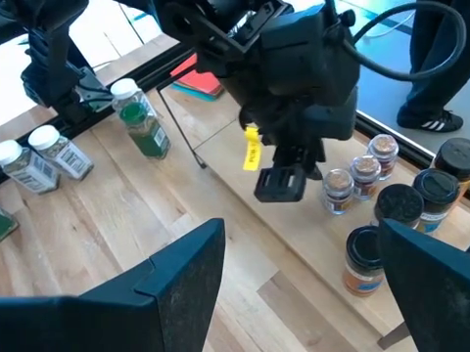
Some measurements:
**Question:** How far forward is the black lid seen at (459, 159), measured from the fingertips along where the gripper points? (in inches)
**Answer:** About 8.7 inches along the axis.

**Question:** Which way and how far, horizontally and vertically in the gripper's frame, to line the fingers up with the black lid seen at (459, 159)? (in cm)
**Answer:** Go 18.5 centimetres to the right and 4.4 centimetres down.

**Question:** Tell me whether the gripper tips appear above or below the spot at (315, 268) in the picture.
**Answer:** The gripper tips appear above the spot at (315, 268) in the picture.

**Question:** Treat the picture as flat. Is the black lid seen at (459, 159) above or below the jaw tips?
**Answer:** The black lid seen at (459, 159) appears above the jaw tips in the picture.

